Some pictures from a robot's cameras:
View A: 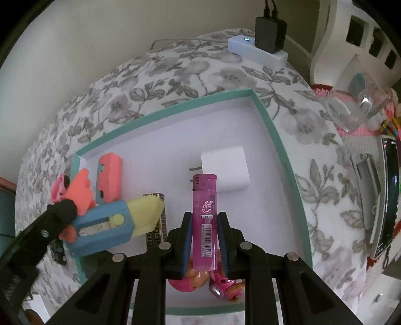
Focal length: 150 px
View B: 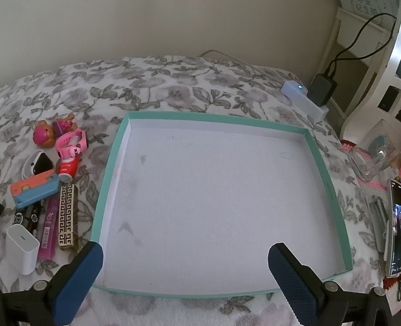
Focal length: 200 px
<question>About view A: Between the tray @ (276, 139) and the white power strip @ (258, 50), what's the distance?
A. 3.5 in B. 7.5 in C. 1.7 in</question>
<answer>B.</answer>
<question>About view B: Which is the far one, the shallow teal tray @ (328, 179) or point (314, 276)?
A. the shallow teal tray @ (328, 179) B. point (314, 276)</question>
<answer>A.</answer>
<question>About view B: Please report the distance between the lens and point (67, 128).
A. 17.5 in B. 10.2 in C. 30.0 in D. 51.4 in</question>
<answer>B.</answer>
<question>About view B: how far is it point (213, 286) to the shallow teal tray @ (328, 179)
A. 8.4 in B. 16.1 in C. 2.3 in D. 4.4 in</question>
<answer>A.</answer>
